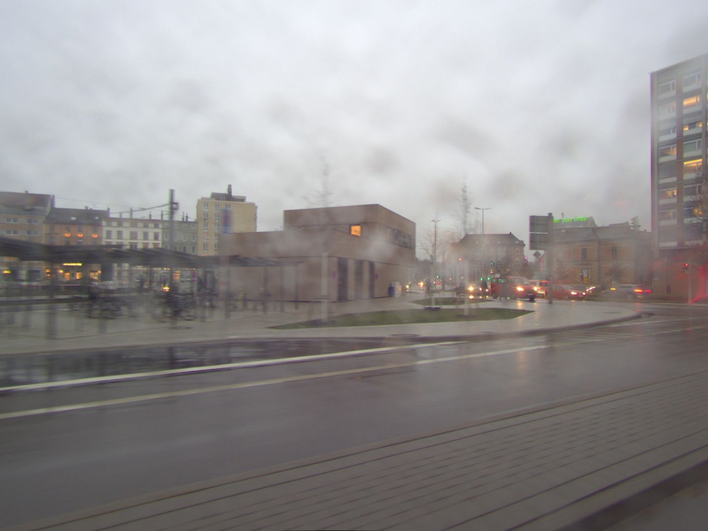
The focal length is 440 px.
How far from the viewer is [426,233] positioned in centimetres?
2471

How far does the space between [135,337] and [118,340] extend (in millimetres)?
717

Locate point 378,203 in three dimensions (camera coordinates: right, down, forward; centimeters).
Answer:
(198, -500, 3665)

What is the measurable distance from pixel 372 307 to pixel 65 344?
16207mm

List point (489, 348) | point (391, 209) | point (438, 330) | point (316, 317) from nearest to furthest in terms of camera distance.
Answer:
point (489, 348) → point (438, 330) → point (316, 317) → point (391, 209)

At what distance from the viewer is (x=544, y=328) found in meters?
13.2

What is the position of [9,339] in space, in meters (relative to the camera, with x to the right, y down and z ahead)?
(-8.41, 1.74, 10.27)

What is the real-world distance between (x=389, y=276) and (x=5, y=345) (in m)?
32.4

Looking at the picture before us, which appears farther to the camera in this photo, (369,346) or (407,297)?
(407,297)

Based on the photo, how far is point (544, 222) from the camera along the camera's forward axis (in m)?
31.8

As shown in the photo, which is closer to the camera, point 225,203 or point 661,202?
point 225,203

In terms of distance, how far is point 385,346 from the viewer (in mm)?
9591

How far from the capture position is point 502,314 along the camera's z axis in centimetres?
1762

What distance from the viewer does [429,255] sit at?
24767mm

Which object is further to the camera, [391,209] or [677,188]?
[677,188]

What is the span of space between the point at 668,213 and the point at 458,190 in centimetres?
7832

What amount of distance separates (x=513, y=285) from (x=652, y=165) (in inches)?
2395

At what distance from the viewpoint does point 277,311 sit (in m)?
19.8

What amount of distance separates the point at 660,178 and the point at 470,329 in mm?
86623

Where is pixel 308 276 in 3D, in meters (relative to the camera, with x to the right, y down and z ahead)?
(-2.98, 0.69, 28.31)

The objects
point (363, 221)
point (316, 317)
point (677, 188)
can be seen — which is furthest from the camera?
point (677, 188)

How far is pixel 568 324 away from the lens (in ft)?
45.5

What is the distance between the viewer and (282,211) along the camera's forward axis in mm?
39560
